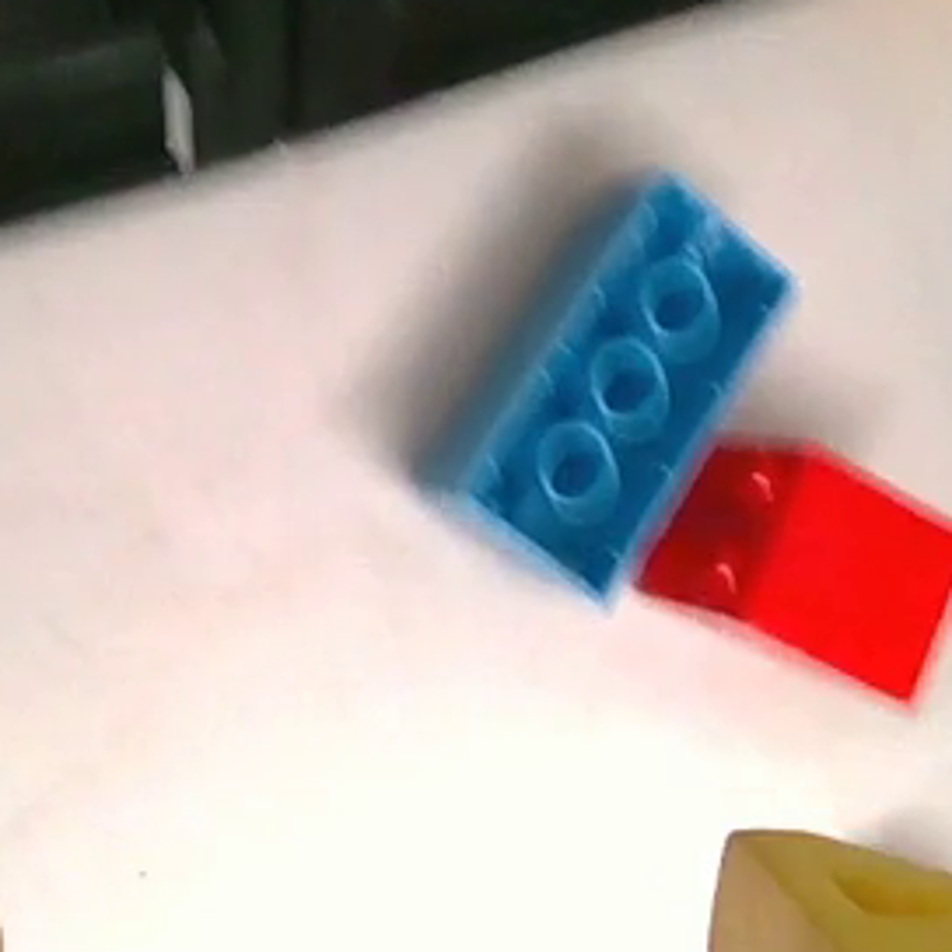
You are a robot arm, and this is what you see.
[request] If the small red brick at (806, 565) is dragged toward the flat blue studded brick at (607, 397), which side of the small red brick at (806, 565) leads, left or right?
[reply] left
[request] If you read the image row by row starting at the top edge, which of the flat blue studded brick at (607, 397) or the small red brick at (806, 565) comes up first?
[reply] the flat blue studded brick
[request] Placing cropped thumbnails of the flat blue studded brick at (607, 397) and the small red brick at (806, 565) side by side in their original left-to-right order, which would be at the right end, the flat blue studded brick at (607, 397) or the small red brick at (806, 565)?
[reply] the small red brick
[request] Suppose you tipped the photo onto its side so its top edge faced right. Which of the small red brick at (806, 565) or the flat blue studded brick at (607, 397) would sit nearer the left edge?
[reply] the small red brick
